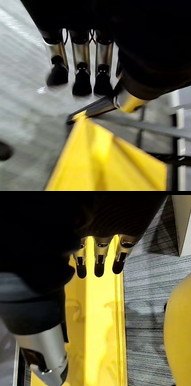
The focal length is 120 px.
Depth to the spot at (x=5, y=55), please. (Unit: inches)
Answer: 21.5 inches
Depth to the spot at (x=33, y=68), please. (Unit: inches)
Answer: 23.1 inches
Depth to the spot at (x=34, y=143), please. (Unit: inches)
Answer: 19.1 inches
Depth to the spot at (x=21, y=76), please. (Unit: inches)
Answer: 21.5 inches
Depth to the spot at (x=187, y=79), please. (Unit: inches)
Answer: 2.4 inches
Depth to the spot at (x=18, y=30), please. (Unit: inches)
Answer: 24.4 inches
What's the range from the camera to the spot at (x=13, y=119), in inches?
Answer: 18.8 inches
